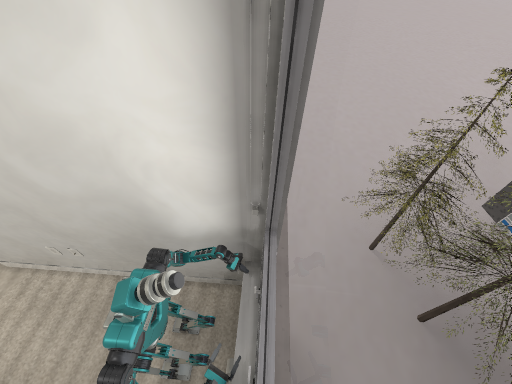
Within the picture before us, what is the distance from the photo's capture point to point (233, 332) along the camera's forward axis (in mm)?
1824

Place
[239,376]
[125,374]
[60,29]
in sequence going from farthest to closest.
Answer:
1. [239,376]
2. [125,374]
3. [60,29]

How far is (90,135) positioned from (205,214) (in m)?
0.630

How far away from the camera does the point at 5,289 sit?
200.2cm

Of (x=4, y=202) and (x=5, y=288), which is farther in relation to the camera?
(x=5, y=288)

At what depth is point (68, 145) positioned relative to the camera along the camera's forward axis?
0.986m

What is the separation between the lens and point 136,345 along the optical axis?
875mm

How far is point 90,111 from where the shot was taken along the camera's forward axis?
85.3 centimetres

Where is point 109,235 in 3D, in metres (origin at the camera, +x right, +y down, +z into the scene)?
(-0.975, 0.290, 1.564)

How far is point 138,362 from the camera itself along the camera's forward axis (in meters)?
1.114

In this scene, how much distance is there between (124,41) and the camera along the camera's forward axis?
67.1 centimetres

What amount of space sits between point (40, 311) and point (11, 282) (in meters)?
0.449

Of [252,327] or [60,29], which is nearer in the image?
[60,29]

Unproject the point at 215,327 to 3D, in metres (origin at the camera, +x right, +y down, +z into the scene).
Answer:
(-0.318, 1.064, 1.844)

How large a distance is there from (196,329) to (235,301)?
35.8 centimetres

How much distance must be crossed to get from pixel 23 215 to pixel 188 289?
1244 millimetres

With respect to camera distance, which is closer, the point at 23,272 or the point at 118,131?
the point at 118,131

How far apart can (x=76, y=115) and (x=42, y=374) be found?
1.918m

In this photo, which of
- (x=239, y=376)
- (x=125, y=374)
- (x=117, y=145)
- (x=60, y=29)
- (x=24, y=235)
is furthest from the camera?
(x=24, y=235)

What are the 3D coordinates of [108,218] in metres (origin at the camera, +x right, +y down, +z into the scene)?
(-0.881, 0.158, 1.403)

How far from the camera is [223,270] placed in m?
1.872

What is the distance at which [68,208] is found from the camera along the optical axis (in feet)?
4.434

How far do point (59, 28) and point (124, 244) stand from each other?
1.344 meters
